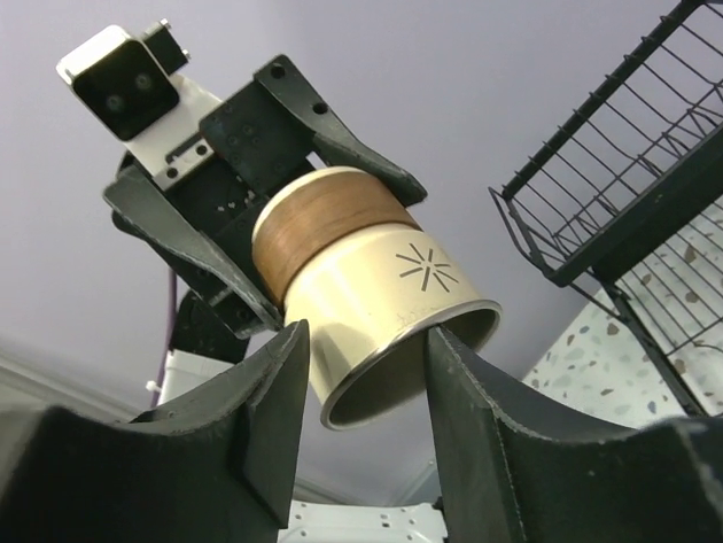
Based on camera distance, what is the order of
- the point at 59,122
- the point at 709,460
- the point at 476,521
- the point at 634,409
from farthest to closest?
the point at 59,122 > the point at 634,409 > the point at 476,521 > the point at 709,460

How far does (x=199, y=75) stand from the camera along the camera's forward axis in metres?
0.573

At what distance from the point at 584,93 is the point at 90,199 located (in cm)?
69.4

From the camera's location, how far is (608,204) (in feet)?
2.182

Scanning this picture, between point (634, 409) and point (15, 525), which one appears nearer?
point (15, 525)

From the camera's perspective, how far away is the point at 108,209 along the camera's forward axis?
24.68 inches

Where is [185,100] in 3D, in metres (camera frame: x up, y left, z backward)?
(0.095, 0.098, -0.252)

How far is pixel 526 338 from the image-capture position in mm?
743

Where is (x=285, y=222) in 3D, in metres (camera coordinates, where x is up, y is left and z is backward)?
(0.018, 0.028, -0.169)

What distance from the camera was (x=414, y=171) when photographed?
634 millimetres

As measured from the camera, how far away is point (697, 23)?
0.602m

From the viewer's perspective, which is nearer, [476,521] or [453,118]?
[476,521]

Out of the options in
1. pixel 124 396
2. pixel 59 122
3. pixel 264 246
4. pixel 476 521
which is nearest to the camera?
pixel 476 521

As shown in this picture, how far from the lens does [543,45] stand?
58.7cm

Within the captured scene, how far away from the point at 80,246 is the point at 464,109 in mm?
568

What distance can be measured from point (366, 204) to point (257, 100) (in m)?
0.119

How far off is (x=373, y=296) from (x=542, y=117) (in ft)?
1.909

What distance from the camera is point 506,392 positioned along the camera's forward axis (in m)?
0.086

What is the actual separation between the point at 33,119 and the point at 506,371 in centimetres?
78.4

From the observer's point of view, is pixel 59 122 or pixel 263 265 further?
pixel 59 122

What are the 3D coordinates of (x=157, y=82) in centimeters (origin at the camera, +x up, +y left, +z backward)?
(9.9, 10.7, -23.8)

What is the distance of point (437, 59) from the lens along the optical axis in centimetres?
58.4

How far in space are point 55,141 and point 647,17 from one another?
2.614ft
